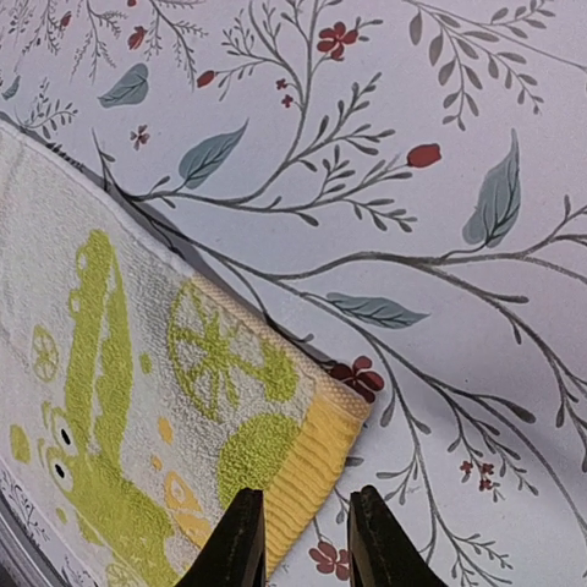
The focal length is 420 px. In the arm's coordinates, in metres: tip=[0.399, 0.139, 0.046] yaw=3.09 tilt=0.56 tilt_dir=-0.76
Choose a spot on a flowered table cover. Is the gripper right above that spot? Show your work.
Flowered table cover: pixel (440, 186)
Going straight down, the gripper lands at: (348, 452)
Error right in the picture: about 0.026 m
Error up in the picture: about 0.078 m
Picture right, in the arm's axes = (cos(yaw), sin(yaw)) = (cos(3.09), sin(3.09)) = (-0.999, 0.052)
Picture up, in the arm's axes = (-sin(yaw), cos(yaw)) = (-0.052, -0.999)
Move = error right * picture right + error up * picture up = 0.026 * (-0.999, 0.052) + 0.078 * (-0.052, -0.999) = (-0.030, -0.077) m
Target = tip + move = (0.399, 0.139) + (-0.030, -0.077) = (0.369, 0.062) m
Length of the move = sqrt((-0.030)^2 + (-0.077)^2) = 0.083 m
Lined up (within 0.02 m)? 0.083 >= 0.02, so no
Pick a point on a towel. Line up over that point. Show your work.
Towel: pixel (125, 390)
Going straight down, the gripper lands at: (348, 452)
Error right in the picture: about -0.103 m
Error up in the picture: about 0.004 m
Picture right, in the arm's axes = (cos(yaw), sin(yaw)) = (cos(3.09), sin(3.09)) = (-0.999, 0.052)
Picture up, in the arm's axes = (-sin(yaw), cos(yaw)) = (-0.052, -0.999)
Move = error right * picture right + error up * picture up = -0.103 * (-0.999, 0.052) + 0.004 * (-0.052, -0.999) = (0.103, -0.009) m
Target = tip + move = (0.399, 0.139) + (0.103, -0.009) = (0.502, 0.130) m
Length of the move = sqrt(0.103^2 + (-0.009)^2) = 0.103 m
Lined up before moving (within 0.02 m)? 0.103 >= 0.02, so no
